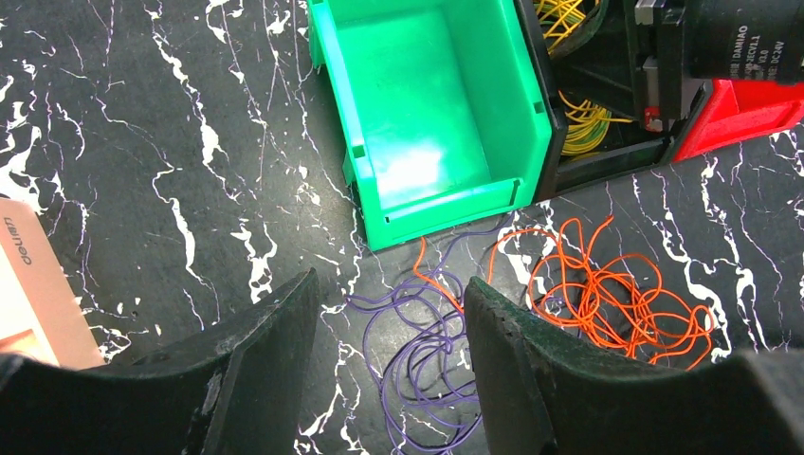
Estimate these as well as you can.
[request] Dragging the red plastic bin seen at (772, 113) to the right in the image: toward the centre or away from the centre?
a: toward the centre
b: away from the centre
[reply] b
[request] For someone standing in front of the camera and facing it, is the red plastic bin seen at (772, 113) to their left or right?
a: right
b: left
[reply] b
